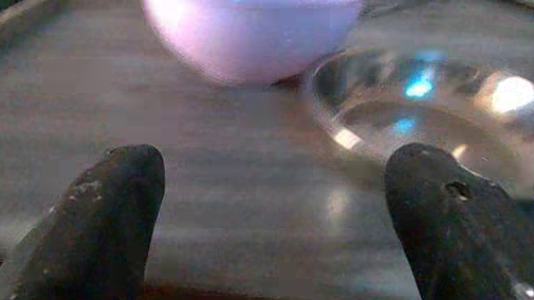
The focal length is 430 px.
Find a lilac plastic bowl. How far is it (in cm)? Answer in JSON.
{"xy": [249, 14], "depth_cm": 21.2}
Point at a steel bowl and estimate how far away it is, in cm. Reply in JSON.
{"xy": [378, 100], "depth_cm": 24.6}
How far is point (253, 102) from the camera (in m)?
0.246
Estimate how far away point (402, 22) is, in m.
0.407
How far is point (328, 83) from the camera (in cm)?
23.0
